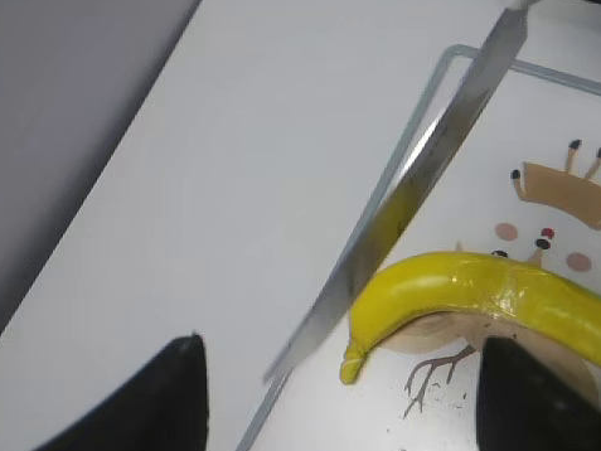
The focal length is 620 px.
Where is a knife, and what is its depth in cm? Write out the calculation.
Position in the image: (408, 178)
Edge pixels: (402, 143), (443, 170)
Apparent size = √((443 − 402)² + (170 − 143)²) = 49 px
True size ≈ 3.4 cm
Depth = focal length × true size ÷ apparent size = 620 × 3.4 ÷ 49 = 43.0 cm
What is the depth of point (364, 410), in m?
0.372
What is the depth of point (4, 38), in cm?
42.4
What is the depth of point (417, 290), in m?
0.345
